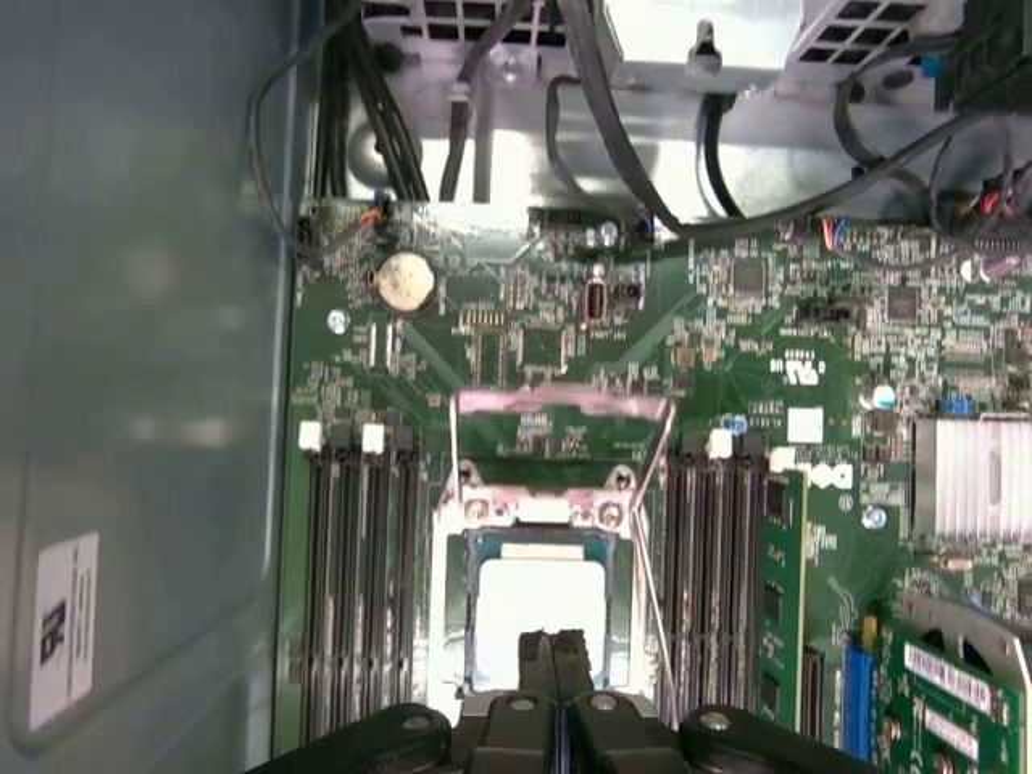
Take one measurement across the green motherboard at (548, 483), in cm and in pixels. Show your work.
True size ≈ 25.8 cm
Endpoints: (284, 476), (1015, 496)
Size in pixels = √((1015 - 284)² + (496 - 476)²) = 731 px
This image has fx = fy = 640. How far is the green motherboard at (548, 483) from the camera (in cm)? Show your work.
Distance from the camera = focal length · true size / size in pixels = 640 · 25.8 / 731 = 22.6 cm
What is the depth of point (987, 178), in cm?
24.4
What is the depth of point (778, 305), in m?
0.232
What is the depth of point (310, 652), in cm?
21.9
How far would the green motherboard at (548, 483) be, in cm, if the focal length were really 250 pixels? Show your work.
Distance from the camera = focal length · true size / size in pixels = 250 · 25.8 / 731 = 8.8 cm
